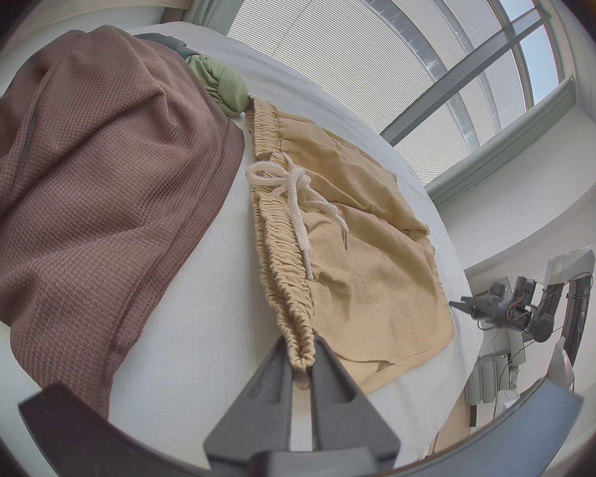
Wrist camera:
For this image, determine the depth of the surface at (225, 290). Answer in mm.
108 millimeters
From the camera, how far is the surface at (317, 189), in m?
0.188 meters
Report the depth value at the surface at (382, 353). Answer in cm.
14.9 centimeters
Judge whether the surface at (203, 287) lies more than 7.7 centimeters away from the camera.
yes
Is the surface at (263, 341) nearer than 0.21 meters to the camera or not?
yes
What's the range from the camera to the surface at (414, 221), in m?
0.304 meters
